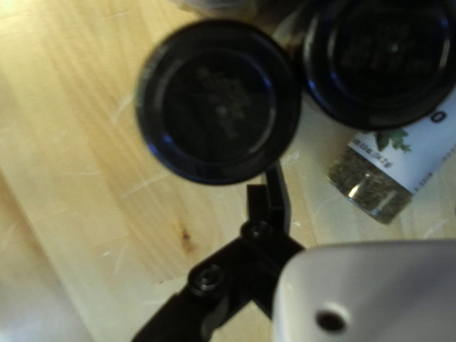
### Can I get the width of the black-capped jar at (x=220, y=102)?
43 millimeters

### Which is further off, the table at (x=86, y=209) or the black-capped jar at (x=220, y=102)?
The table

